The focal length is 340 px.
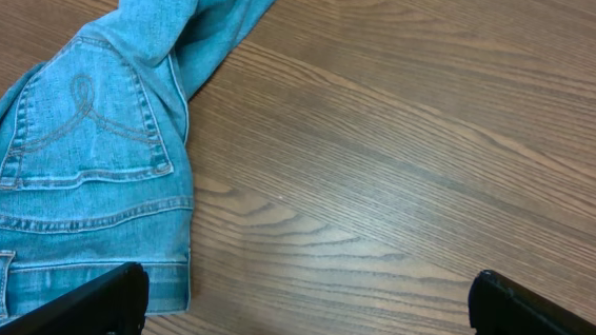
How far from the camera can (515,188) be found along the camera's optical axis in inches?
13.99

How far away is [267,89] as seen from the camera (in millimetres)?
372

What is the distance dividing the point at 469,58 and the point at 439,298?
0.27 metres

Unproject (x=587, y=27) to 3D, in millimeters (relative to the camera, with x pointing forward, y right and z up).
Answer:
(414, 369, 178)

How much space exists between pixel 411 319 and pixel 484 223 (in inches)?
4.87

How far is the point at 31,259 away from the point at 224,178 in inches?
6.60

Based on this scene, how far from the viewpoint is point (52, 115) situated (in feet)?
0.99

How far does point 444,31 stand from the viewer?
15.84 inches

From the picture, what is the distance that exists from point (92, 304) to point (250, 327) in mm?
263

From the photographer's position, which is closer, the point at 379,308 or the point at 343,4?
the point at 379,308

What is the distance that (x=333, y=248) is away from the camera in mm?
332

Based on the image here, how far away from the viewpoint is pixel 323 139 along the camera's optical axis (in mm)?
360

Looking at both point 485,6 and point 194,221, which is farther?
point 485,6

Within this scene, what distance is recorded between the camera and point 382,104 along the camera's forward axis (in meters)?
0.37

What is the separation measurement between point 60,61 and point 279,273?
0.897 ft

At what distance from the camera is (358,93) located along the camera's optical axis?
37.5 cm

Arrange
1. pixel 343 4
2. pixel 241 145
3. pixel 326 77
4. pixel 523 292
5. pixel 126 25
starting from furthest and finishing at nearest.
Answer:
pixel 343 4 > pixel 326 77 > pixel 241 145 > pixel 126 25 > pixel 523 292

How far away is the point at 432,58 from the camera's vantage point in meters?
0.39

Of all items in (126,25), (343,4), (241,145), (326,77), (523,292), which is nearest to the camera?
(523,292)

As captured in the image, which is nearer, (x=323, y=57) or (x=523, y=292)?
(x=523, y=292)

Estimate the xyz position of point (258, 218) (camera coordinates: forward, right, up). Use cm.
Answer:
(33.6, -3.8, -5.0)

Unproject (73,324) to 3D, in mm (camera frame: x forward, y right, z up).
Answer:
(69, -44, -31)

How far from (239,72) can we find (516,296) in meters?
0.35
